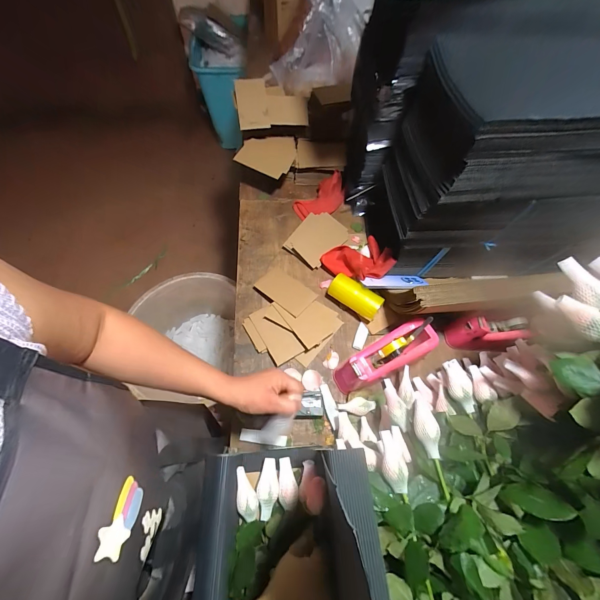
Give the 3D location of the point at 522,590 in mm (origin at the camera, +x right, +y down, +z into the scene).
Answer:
(300, 391, 380)

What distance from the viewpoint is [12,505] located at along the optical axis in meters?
0.154

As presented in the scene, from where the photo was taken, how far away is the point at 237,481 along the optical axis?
0.445 m

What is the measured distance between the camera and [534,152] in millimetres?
379

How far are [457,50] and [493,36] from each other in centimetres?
4.5

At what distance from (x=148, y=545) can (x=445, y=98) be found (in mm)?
685

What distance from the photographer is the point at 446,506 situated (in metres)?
0.381

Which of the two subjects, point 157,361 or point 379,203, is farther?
point 379,203

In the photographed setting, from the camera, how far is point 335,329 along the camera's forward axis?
64.5 centimetres

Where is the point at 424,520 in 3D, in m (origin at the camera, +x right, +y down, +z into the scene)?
(0.166, 0.294, 0.376)

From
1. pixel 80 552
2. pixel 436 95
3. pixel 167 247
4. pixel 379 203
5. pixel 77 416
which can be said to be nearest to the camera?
pixel 80 552

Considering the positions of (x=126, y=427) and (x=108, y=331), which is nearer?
(x=126, y=427)

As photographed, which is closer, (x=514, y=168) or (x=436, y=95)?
(x=514, y=168)

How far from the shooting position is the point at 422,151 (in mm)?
528

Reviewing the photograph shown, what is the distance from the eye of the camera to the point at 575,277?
35.3 centimetres

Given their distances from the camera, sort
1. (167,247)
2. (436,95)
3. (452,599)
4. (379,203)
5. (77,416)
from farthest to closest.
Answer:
(167,247) > (379,203) > (436,95) > (452,599) > (77,416)

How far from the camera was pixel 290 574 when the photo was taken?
1.147 ft

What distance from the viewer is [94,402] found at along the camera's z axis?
9.04 inches

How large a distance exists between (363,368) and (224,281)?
2.727 ft

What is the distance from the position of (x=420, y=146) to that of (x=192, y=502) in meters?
0.696

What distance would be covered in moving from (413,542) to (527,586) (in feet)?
0.537

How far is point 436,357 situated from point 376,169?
0.454 m

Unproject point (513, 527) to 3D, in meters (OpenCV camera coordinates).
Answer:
(0.255, 0.272, 0.337)
